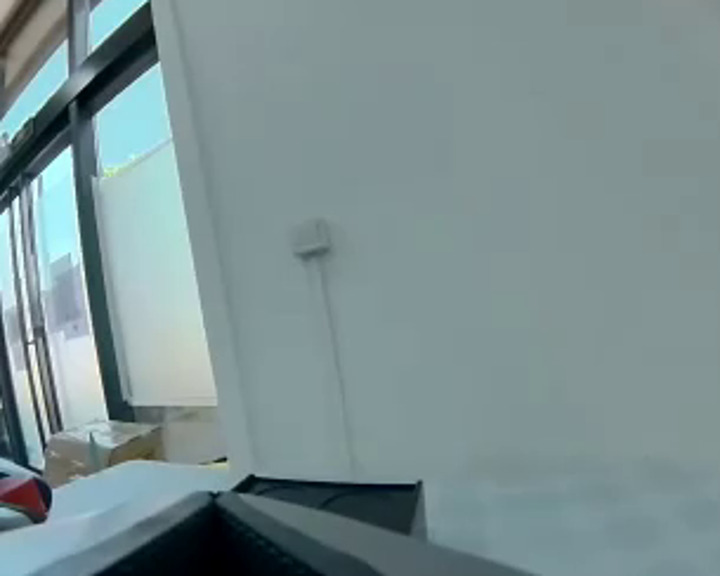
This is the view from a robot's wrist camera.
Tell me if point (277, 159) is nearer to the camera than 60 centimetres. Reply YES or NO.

NO

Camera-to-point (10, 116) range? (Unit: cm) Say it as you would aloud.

one hundred eighty-nine centimetres

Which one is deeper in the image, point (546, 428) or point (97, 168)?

point (97, 168)

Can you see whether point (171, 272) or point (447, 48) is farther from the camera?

point (171, 272)

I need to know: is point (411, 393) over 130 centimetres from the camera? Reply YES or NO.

NO

